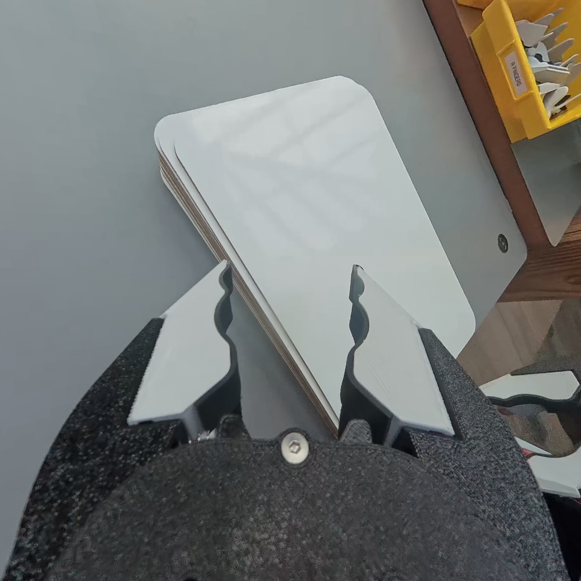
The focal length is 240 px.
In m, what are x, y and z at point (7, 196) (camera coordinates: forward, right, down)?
(0.159, -0.184, -0.061)

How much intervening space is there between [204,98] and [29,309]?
0.219 metres

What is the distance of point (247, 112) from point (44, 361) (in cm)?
23.2

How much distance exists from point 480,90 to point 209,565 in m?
0.632

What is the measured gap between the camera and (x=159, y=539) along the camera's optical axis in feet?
0.131

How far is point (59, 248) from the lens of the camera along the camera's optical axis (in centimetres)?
16.7

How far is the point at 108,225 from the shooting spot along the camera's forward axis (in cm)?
18.1

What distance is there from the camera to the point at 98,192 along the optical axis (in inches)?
7.11

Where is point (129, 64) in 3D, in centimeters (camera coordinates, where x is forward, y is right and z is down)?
(19.9, -13.1, -18.4)

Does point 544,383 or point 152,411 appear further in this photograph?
point 544,383

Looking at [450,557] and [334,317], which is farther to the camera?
[334,317]

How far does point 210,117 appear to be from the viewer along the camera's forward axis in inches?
7.31

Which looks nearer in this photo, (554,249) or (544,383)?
(544,383)

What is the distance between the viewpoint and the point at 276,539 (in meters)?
0.040

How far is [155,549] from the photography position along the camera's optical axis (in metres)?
0.039

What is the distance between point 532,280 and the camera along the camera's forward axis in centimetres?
71.1

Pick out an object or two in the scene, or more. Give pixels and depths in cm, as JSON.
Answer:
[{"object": "grey table", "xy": [78, 157], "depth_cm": 17.7}, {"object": "wooden shelf", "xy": [490, 126], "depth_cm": 42.8}]

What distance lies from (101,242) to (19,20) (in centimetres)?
16.2
